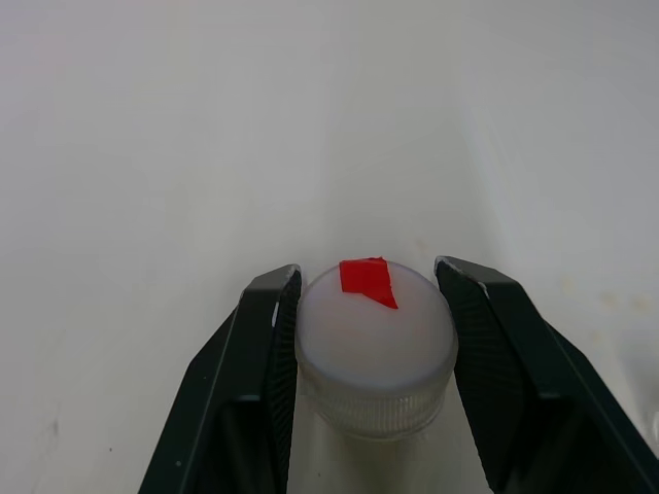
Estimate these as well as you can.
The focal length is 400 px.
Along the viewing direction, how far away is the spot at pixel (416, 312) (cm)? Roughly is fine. 8 cm.
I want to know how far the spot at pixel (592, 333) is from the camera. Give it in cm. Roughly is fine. 11 cm.
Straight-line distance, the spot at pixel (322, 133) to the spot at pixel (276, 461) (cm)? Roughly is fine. 11 cm.
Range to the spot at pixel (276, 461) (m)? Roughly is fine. 0.06 m.
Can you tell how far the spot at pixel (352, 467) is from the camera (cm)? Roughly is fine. 9 cm.
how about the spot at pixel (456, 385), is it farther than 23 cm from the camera No.
